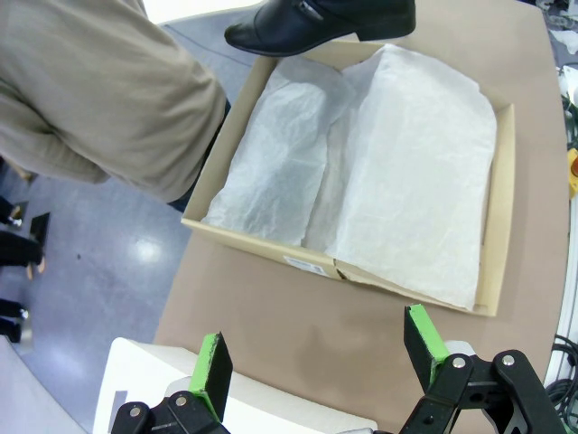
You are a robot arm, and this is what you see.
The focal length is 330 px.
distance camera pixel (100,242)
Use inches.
Approximately 76.5 in.

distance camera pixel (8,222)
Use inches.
Approximately 91.0 in.

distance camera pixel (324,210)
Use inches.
Approximately 19.5 in.

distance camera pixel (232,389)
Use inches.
Approximately 13.7 in.

